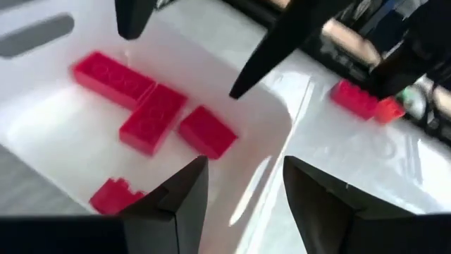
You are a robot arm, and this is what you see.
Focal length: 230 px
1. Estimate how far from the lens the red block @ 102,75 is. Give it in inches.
Looking through the camera, the red block @ 102,75 is about 8.2 inches away.
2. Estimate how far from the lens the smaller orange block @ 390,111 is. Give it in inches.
Looking through the camera, the smaller orange block @ 390,111 is about 13.5 inches away.
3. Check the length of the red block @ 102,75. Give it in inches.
Lengthwise, the red block @ 102,75 comes in at around 2.7 inches.
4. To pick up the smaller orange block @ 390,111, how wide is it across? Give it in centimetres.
The smaller orange block @ 390,111 is approximately 4.0 centimetres in width.
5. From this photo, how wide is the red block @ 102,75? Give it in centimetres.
A grasp on the red block @ 102,75 requires a jaw opening of about 3.4 centimetres.
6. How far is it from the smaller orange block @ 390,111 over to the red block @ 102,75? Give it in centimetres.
Taking depth into account, the smaller orange block @ 390,111 and the red block @ 102,75 are 38.5 centimetres apart.
